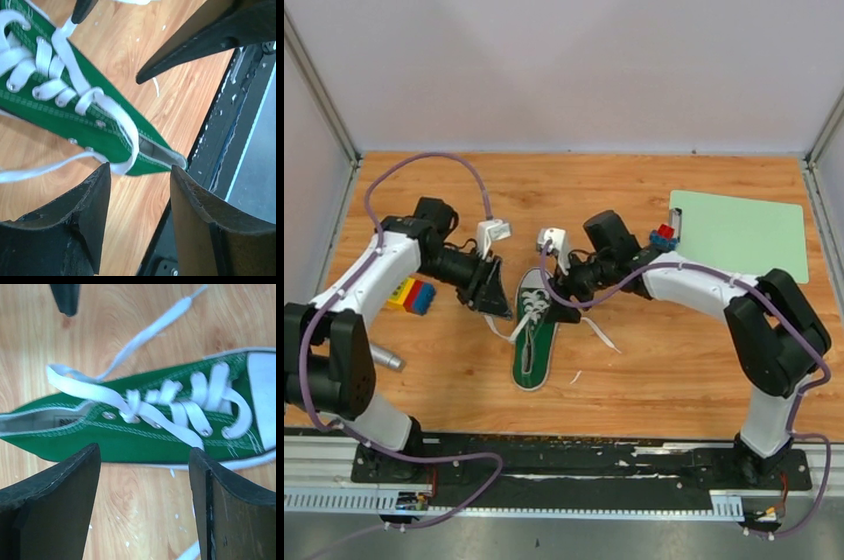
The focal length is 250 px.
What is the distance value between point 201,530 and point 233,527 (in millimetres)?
50

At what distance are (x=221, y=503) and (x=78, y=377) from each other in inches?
6.13

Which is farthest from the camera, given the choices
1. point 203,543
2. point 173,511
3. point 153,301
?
point 153,301

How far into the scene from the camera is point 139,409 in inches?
6.54

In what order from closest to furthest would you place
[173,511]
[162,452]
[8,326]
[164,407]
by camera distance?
[164,407] → [162,452] → [173,511] → [8,326]

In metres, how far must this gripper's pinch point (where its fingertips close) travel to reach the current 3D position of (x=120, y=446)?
0.052

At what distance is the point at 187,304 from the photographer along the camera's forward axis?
231 mm

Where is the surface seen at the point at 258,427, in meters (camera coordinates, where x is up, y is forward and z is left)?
(-0.004, 0.166, -0.084)

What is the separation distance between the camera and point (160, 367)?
23.5cm

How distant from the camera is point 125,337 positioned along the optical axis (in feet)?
0.822

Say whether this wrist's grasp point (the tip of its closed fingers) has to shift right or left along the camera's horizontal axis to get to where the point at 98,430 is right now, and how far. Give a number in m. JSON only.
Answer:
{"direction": "left", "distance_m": 0.034}

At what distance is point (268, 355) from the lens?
0.555ft

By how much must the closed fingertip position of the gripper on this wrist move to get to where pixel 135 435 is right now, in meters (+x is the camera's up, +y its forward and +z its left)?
(0.007, 0.038, 0.005)

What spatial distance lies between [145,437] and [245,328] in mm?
134

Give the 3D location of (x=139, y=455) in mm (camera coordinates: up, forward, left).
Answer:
(-27, 200, -2)

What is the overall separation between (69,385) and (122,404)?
32mm

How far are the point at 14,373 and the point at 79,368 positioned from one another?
3.35 inches

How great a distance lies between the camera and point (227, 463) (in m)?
0.185

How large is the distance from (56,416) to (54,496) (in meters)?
0.127

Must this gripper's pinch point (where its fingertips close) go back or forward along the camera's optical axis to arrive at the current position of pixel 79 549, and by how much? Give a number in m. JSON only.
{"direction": "back", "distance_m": 0.041}

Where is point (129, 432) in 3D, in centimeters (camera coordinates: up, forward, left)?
(-0.8, 18.7, 0.6)

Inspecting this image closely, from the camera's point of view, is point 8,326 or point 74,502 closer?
point 74,502

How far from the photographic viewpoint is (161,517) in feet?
0.727

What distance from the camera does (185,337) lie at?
230 mm

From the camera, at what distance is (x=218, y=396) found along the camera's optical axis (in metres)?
0.167

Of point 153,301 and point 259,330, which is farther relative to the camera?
point 153,301

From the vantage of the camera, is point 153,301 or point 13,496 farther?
point 153,301
